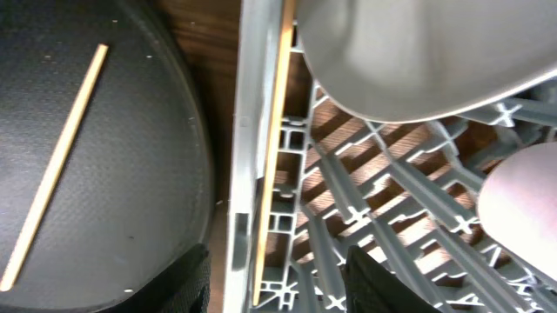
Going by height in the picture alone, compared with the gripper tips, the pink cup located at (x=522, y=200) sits higher.
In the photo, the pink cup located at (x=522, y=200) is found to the right of the gripper.
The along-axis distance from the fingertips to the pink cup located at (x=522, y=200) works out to 2.5in.
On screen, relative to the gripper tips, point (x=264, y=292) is lower.
